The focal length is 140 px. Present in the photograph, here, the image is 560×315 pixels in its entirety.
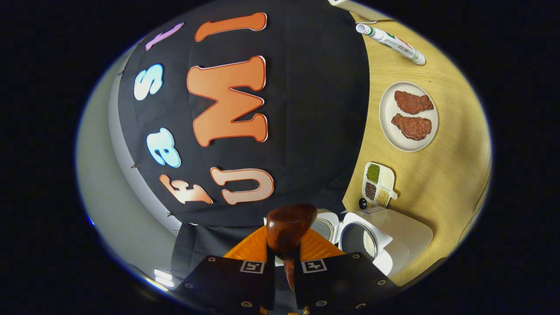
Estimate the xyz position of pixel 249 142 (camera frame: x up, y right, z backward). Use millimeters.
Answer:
(86, -128, -557)

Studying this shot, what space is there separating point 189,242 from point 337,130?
138.4cm

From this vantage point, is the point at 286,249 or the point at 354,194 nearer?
the point at 286,249

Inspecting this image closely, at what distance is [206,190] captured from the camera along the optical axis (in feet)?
2.386

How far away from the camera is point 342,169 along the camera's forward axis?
2.316ft

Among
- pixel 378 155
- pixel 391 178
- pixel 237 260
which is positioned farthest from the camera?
pixel 378 155

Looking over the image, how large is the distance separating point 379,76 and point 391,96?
12.1 centimetres

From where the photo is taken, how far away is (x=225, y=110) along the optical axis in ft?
1.513

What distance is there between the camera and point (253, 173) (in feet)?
2.185

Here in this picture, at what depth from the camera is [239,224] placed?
934 mm

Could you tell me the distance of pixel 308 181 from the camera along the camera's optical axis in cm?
73.4

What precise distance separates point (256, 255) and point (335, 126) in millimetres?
576

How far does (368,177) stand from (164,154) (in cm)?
98.4

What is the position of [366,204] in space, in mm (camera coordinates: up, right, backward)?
(-206, 360, -487)

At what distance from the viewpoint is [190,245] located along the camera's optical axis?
2.508 ft

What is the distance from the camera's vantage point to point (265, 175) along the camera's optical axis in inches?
26.94

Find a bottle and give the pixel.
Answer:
(390,38)
